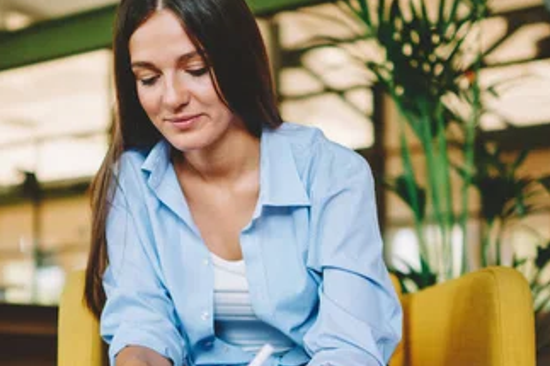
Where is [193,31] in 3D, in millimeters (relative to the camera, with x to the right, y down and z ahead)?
(-128, -236, 1426)

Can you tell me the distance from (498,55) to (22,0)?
489 centimetres

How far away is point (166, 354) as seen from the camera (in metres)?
1.44

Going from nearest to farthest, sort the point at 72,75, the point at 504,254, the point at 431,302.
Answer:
the point at 431,302, the point at 504,254, the point at 72,75

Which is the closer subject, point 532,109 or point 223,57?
point 223,57

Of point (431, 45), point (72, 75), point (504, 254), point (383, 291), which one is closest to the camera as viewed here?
point (383, 291)

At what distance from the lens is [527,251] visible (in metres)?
9.46

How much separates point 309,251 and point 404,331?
1.64 feet

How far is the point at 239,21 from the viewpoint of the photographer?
1.47 metres

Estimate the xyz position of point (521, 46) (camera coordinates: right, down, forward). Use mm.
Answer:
(2599, -1430, 9847)

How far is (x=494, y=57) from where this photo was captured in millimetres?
9335

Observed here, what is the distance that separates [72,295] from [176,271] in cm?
18

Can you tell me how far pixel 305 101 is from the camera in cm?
991

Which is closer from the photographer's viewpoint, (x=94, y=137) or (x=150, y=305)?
(x=150, y=305)

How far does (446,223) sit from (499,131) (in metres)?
6.22

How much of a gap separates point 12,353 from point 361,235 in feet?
8.26

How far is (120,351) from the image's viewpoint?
141cm

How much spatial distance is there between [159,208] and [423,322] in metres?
0.60

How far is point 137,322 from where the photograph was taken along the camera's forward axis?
1.45 meters

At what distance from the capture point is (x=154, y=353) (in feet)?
4.64

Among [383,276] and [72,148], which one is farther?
[72,148]

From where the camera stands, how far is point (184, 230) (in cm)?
157

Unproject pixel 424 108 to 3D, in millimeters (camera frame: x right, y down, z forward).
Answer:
(473, -236, 2924)
